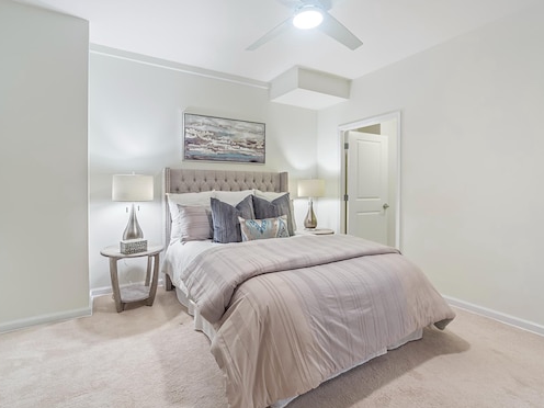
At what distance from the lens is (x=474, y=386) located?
175cm

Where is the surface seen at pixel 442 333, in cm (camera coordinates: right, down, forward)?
(133, 102, 236)

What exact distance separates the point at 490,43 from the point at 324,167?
2.33 metres

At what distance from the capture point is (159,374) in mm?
1710

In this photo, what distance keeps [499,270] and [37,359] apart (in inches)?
148

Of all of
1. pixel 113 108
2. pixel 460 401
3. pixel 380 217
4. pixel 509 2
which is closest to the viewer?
pixel 460 401

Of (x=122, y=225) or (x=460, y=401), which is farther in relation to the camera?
(x=122, y=225)

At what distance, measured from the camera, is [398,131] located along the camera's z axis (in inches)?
136

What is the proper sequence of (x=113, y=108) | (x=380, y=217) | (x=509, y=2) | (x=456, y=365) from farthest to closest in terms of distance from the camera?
(x=380, y=217)
(x=113, y=108)
(x=509, y=2)
(x=456, y=365)

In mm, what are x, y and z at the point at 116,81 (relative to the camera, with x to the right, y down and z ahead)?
(-1730, -1358, 2925)

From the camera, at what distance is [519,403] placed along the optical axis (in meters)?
1.64

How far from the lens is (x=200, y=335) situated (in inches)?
86.8

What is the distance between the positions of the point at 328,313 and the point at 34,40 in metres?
3.09

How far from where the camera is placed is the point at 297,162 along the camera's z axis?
4.41 metres

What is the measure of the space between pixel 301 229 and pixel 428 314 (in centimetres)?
231

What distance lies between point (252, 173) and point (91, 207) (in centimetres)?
199

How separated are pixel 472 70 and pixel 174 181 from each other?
3.25 meters

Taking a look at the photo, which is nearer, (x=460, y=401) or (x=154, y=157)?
(x=460, y=401)

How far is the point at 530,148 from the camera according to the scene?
8.22 feet

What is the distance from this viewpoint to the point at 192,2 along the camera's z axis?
2218 mm

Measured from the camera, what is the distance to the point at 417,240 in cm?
331

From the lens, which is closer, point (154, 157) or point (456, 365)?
point (456, 365)

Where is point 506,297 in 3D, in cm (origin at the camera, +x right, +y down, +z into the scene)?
(204, 82, 267)
